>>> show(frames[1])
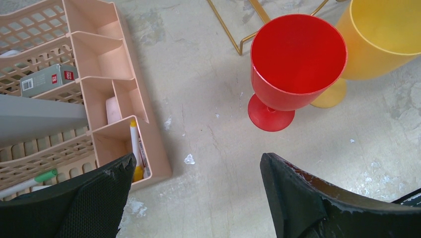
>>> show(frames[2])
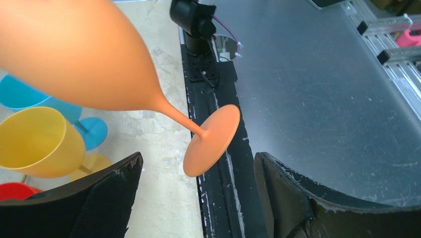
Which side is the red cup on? Left.
